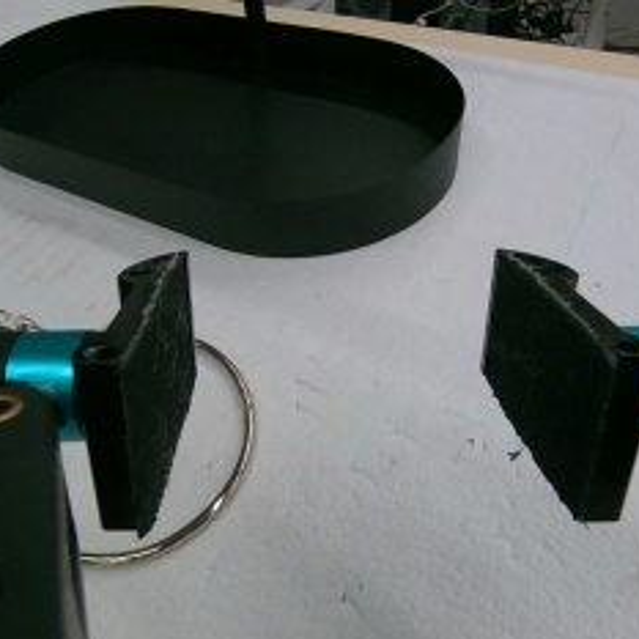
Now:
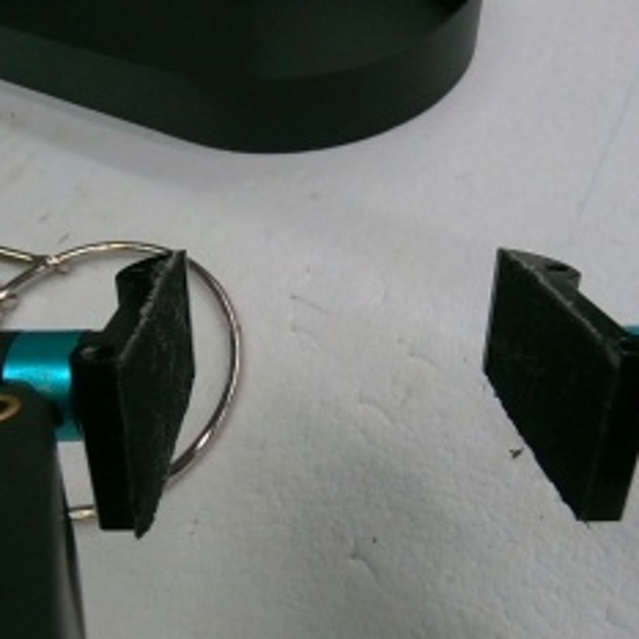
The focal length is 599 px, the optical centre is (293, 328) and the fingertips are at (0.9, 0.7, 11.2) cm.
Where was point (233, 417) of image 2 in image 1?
[245, 482]
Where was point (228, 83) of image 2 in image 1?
[248, 202]
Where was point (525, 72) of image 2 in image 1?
[498, 193]
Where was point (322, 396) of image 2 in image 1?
[320, 465]
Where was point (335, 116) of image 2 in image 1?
[337, 227]
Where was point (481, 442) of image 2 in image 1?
[451, 507]
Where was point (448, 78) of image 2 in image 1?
[433, 197]
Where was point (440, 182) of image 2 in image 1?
[423, 285]
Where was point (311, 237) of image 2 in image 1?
[314, 330]
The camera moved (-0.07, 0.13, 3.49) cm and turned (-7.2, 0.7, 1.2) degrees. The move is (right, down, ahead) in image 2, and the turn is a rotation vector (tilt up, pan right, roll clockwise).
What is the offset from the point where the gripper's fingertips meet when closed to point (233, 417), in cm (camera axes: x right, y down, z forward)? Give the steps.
Match in image 1: (245, 482)
Lens distortion: small
Corrected for the turn = (245, 482) rotated by (7.2, -0.7, -1.2) degrees = (241, 405)
Disparity in y = 405 - 417 = -12 px
Pixels from centre = 405 - 328 = 77 px
Depth = (focal length · move down - pixels from centre · move ahead) / disparity = (599 · 0.13 - 77 · 3.49) / (-12) = (77.87 - 268.73) / (-12) = -190.86 / (-12) = 15.9 cm
Right of the camera = (x - centre x) · depth / focal length = (233 - 293) · 15.9 / 599 = -1.6 cm
Down from the camera = (y - centre y) · depth / focal length = (417 - 328) · 15.9 / 599 = 2.4 cm
From the fingertips = (right, down, depth) - fingertips = (-1.6, 2.4, 15.9) - (0.9, 0.7, 11.2) = (-2.5, 1.7, 4.7) cm
If I closed now, would that point be between the fingertips? no
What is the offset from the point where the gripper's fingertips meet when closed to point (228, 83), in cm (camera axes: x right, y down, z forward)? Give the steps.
Match in image 1: (248, 202)
Lens distortion: small
Corrected for the turn = (248, 202) rotated by (7.2, -0.7, -1.2) degrees = (235, 122)
Disparity in y = 122 - 83 = 39 px
Pixels from centre = 122 - 328 = -206 px
Depth = (focal length · move down - pixels from centre · move ahead) / disparity = (599 · 0.13 - (-206) · 3.49) / 39 = (77.87 - (-718.94)) / 39 = 796.81 / 39 = 20.4 cm
Right of the camera = (x - centre x) · depth / focal length = (228 - 293) · 20.4 / 599 = -2.2 cm
Down from the camera = (y - centre y) · depth / focal length = (83 - 328) · 20.4 / 599 = -8.3 cm
From the fingertips = (right, down, depth) - fingertips = (-2.2, -8.3, 20.4) - (0.9, 0.7, 11.2) = (-3.1, -9.0, 9.2) cm
If I closed now, would that point be between the fingertips? no
